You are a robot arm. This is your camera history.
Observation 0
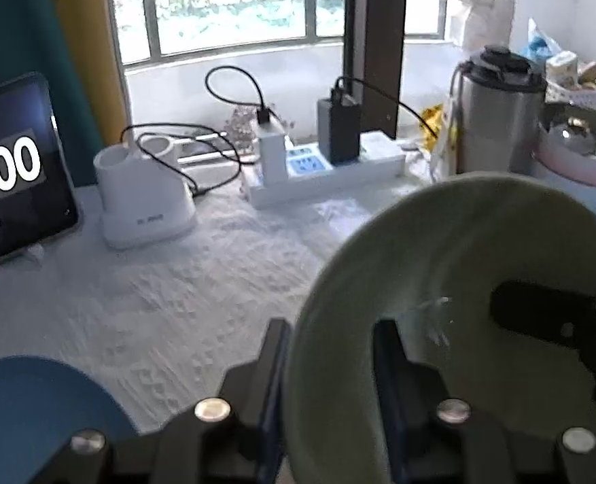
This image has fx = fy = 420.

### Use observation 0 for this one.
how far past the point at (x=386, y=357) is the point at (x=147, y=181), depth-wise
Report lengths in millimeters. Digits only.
305

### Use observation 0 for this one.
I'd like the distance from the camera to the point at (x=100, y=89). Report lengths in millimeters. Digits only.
394

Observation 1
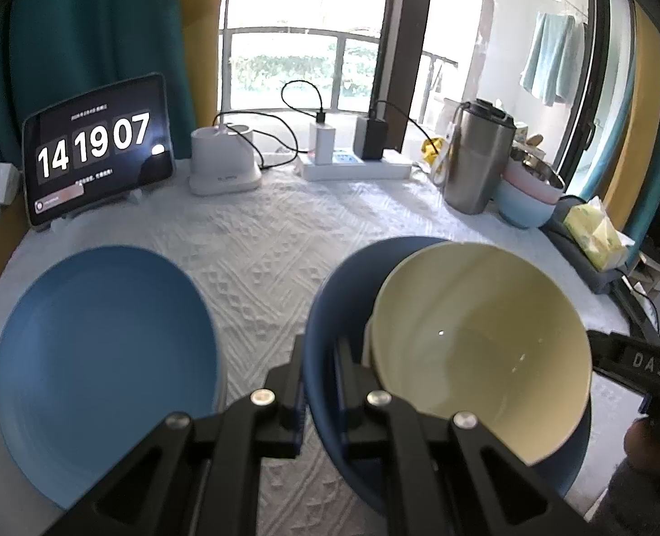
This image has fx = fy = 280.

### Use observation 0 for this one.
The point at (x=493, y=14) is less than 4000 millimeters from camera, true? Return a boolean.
True

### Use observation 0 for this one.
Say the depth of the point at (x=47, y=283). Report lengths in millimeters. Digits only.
350

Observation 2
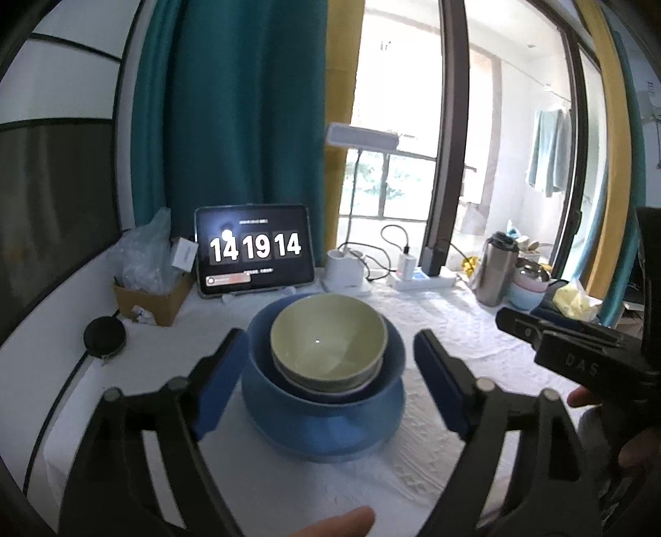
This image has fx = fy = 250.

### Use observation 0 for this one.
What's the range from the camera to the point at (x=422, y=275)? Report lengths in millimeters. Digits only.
135

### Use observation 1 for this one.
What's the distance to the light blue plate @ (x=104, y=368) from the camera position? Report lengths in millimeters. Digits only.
140

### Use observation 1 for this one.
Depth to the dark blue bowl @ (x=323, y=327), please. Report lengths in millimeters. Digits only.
108

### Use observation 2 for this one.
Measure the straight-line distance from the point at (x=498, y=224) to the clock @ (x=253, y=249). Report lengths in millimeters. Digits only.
2555

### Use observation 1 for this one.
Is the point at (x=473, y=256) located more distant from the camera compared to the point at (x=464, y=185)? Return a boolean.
False

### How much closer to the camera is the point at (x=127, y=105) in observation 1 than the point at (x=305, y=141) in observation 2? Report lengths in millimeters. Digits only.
201

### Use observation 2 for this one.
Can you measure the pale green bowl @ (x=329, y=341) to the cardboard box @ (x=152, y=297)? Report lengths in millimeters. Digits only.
292

